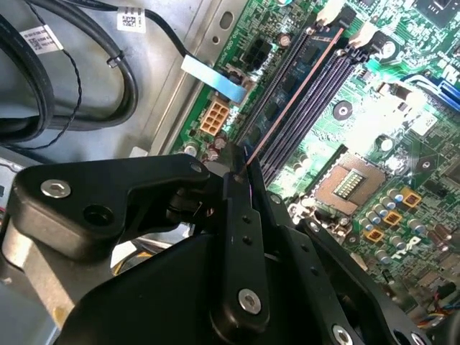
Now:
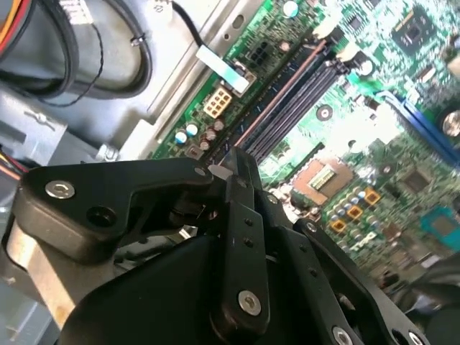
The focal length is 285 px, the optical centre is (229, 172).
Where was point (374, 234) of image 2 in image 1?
[418, 239]
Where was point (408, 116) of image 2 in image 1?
[448, 99]
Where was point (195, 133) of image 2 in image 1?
[195, 154]
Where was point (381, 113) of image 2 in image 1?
[412, 100]
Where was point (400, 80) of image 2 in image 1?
[433, 57]
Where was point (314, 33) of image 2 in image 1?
[318, 19]
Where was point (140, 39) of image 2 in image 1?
[118, 59]
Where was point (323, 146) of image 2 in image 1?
[345, 149]
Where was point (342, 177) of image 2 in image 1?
[372, 181]
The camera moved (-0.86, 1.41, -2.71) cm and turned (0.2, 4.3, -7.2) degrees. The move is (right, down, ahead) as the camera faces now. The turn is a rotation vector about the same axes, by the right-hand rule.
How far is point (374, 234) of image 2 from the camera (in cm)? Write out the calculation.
Match in image 1: (418, 239)
Lens distortion: small
Corrected for the turn = (418, 239) rotated by (-0.2, -4.3, 7.2) degrees = (379, 258)
Shift in y = 258 - 234 = 24 px
Pixels from centre = 258 - 172 = 86 px
Depth = (focal length × move down - pixels from centre × move ahead) / shift = (285 × 1.41 - 86 × (-2.71)) / 24 = (401.85 - (-233.06)) / 24 = 634.91 / 24 = 26.5 cm
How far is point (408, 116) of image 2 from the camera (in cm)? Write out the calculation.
Match in image 1: (448, 99)
Lens distortion: small
Corrected for the turn = (448, 99) rotated by (-0.2, -4.3, 7.2) degrees = (422, 129)
Shift in x = 422 - 408 = 14 px
Pixels from centre = 422 - 229 = 193 px
Depth = (focal length × move right - pixels from centre × move ahead) / shift = (285 × (-0.86) - 193 × (-2.71)) / 14 = (-245.1 - (-523.03)) / 14 = 277.93 / 14 = 19.9 cm
